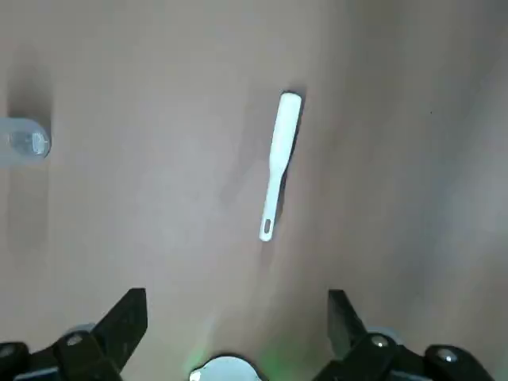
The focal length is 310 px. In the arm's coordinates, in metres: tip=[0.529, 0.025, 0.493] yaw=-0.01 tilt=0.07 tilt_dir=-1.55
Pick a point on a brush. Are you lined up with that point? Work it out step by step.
Brush: at (275, 163)
Spot straight below the gripper: (254, 173)
Gap right in the picture: about 0.041 m
Gap up in the picture: about 0.025 m
Picture right, in the arm's axes = (cos(yaw), sin(yaw)) = (cos(-0.01), sin(-0.01)) = (1.000, -0.010)
Picture up, in the arm's axes = (-sin(yaw), cos(yaw)) = (0.010, 1.000)
Move = gap right * picture right + gap up * picture up = 0.041 * (1.000, -0.010) + 0.025 * (0.010, 1.000) = (0.041, 0.025) m
Target = tip + move = (0.529, 0.025) + (0.041, 0.025) = (0.570, 0.050) m
Length of the move = sqrt(0.041^2 + 0.025^2) = 0.048 m
Lined up (within 0.02 m)? 0.048 >= 0.02, so no
